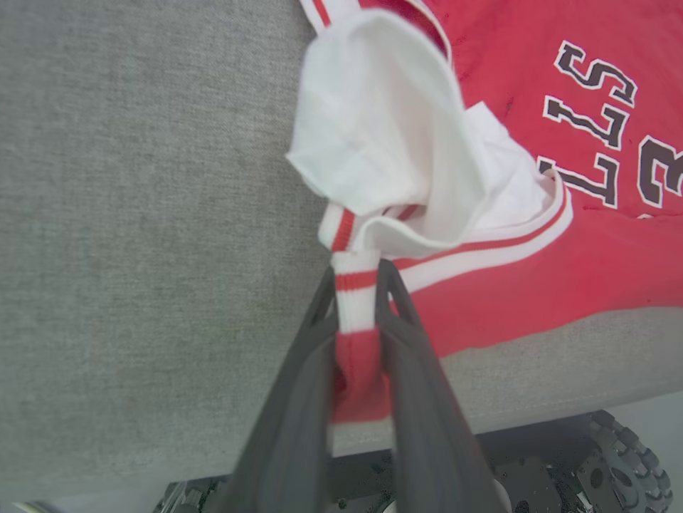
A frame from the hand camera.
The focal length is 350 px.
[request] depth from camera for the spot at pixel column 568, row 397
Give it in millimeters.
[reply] around 201 mm
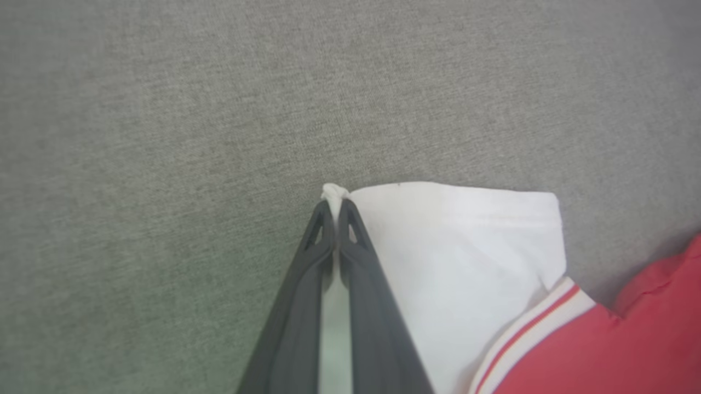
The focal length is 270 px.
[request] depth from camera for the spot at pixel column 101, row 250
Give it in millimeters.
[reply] around 108 mm
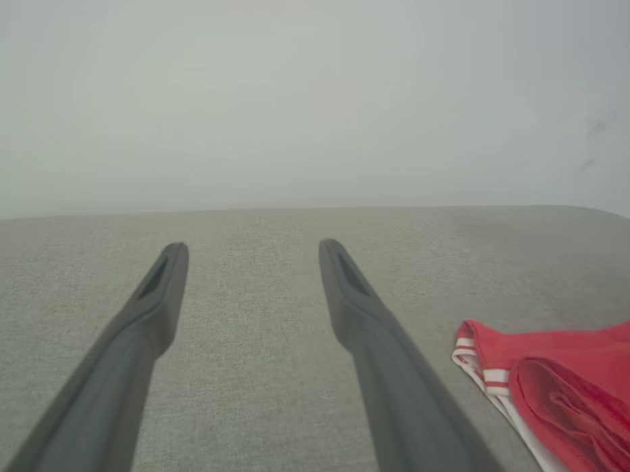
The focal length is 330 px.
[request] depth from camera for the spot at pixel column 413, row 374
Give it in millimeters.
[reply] around 66 mm
